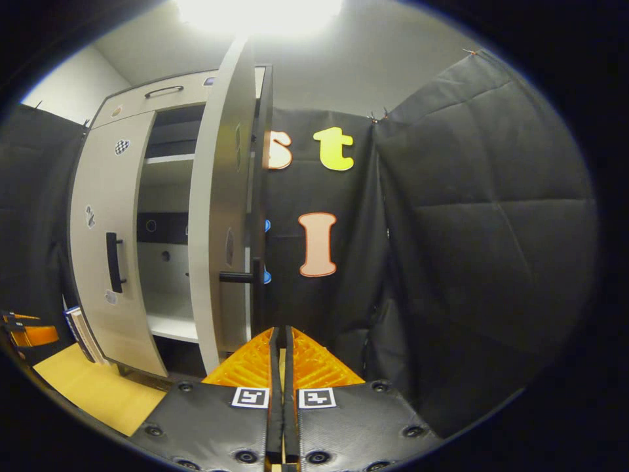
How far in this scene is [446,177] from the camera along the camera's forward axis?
1.732 ft

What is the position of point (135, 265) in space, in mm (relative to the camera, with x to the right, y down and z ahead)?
(-412, 78, 354)

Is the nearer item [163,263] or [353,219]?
[163,263]

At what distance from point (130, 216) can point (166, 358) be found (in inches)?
17.54

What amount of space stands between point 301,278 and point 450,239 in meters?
0.57

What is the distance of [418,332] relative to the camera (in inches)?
25.25

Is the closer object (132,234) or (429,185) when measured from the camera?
(132,234)

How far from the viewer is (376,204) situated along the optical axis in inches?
35.97

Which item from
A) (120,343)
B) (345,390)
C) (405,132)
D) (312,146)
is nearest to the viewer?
(345,390)

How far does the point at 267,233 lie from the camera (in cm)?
77.3

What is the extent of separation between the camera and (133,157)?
1.141ft

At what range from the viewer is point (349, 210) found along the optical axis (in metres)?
0.89

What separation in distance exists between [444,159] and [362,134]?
54.4 centimetres

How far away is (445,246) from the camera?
1.788ft

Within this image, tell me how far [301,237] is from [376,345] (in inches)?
25.39

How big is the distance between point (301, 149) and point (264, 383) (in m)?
0.92

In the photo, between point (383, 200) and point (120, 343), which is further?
point (383, 200)

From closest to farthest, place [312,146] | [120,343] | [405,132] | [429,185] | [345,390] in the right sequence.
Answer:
[345,390], [120,343], [429,185], [405,132], [312,146]

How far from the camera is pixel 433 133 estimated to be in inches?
21.76

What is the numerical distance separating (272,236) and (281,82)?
0.98 meters

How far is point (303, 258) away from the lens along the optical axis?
0.82 metres

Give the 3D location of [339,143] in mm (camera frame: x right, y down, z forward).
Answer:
(132, -487, 898)

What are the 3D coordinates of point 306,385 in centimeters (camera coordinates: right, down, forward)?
(0.0, 7.5, 7.1)
